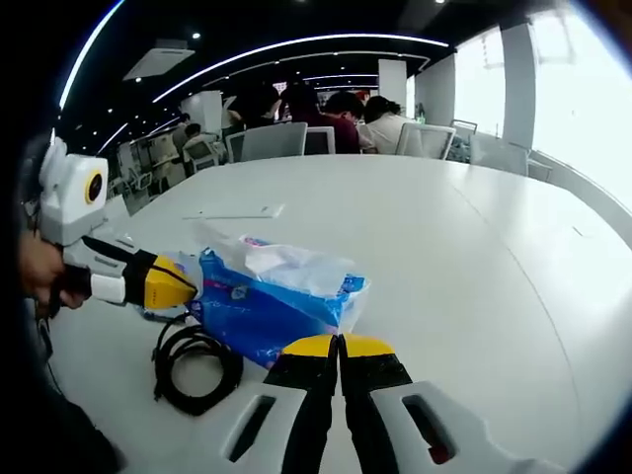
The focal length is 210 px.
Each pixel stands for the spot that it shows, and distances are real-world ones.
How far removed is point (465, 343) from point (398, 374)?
172mm

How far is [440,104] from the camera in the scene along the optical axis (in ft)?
9.290

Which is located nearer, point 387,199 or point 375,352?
point 375,352

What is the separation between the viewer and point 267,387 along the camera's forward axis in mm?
59

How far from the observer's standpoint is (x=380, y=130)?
1.150 metres

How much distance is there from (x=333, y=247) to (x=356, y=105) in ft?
4.314

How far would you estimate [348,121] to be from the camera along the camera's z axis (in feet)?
3.765

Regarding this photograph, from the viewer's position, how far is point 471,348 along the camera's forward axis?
16.6 cm

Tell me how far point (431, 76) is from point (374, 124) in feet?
11.431

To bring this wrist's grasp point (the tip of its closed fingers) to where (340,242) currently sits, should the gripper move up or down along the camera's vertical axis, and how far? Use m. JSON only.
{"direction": "up", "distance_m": 0.053}

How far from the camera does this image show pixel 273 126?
3.451 feet

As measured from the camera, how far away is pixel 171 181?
3301 millimetres

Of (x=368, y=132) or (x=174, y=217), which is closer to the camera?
(x=174, y=217)

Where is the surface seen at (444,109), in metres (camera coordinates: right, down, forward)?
(1.999, -2.345, 2.757)

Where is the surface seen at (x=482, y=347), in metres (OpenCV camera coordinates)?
(0.166, 0.117, 0.163)

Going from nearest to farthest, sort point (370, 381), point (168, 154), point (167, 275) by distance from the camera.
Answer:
point (370, 381) → point (167, 275) → point (168, 154)

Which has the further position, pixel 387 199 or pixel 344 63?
pixel 344 63

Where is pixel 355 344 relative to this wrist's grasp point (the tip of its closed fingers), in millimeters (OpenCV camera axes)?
(0, -5, -35)

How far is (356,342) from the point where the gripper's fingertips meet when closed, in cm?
3.3

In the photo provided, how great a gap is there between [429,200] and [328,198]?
0.248 meters

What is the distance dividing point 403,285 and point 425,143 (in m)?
1.183

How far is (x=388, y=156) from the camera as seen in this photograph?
0.901 m

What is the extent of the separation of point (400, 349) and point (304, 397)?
16.0 cm

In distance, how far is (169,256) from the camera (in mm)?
327

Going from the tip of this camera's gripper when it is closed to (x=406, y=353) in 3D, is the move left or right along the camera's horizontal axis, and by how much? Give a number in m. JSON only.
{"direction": "right", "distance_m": 0.062}

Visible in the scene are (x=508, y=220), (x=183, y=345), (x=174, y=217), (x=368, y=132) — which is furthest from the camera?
(x=368, y=132)

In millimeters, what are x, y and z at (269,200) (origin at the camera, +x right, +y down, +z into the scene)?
(-161, -102, 507)
